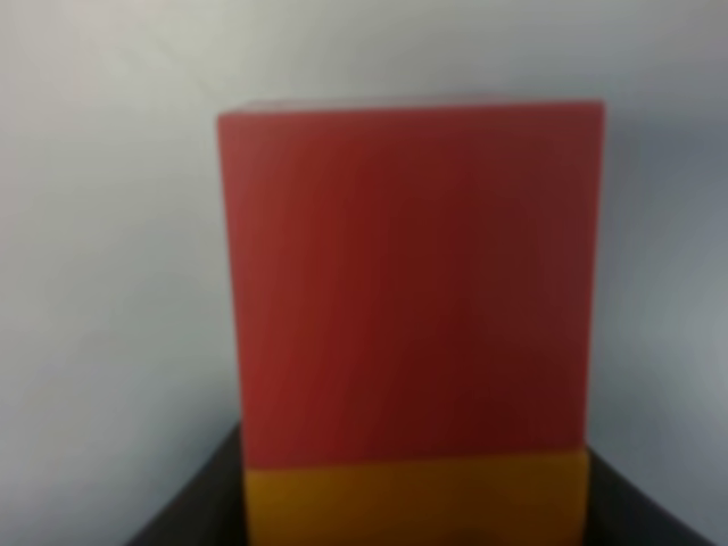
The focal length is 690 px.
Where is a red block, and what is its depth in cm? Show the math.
Position in the image: (413, 243)
Edge pixels: (410, 107), (432, 456)
Apparent size = sqrt((432 - 410)^2 + (456 - 107)^2) = 350 px
Real size ≈ 5.0 cm
Depth = focal length * real size / apparent size = 690 * 5.0 / 350 = 9.9 cm
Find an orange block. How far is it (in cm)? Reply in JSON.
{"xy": [509, 499], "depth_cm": 10.4}
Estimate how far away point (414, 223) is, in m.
0.091
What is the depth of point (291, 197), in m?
0.090
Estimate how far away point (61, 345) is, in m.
0.135
